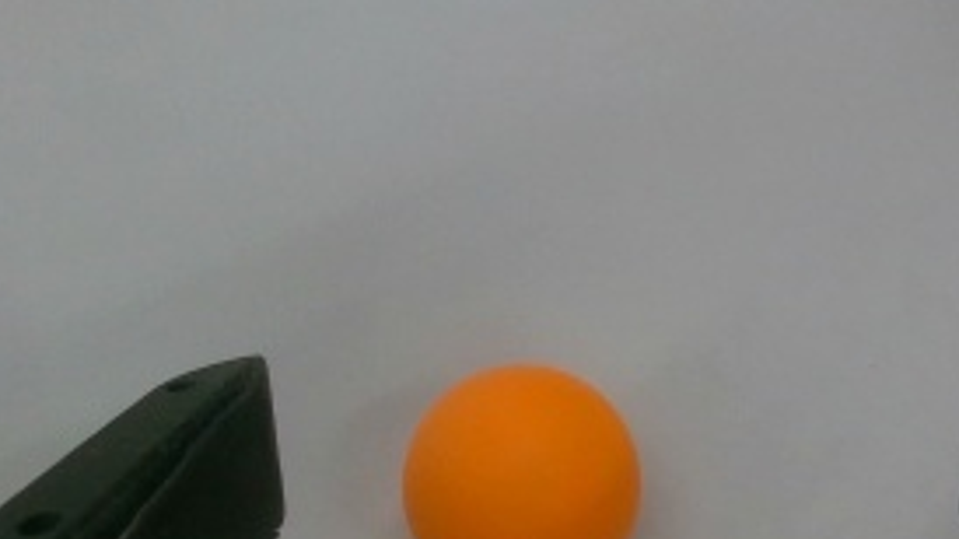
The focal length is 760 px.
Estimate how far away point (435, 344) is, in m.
0.17
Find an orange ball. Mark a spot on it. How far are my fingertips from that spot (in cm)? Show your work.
Where the fingertips would meet: at (611, 390), depth ≈ 11.4 cm
Orange ball: at (523, 463), depth ≈ 11.6 cm
Forward = object depth − fingertip depth = 11.6 − 11.4 = 0.2 cm
Right of the fingertips ≈ -1.3 cm
Down from the fingertips ≈ 1.1 cm
Distance = √(forward² + right² + down²) = √(0.2² + (-1.3)² + 1.1²) = 1.7 cm
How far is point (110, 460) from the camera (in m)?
0.07
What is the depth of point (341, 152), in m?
0.20
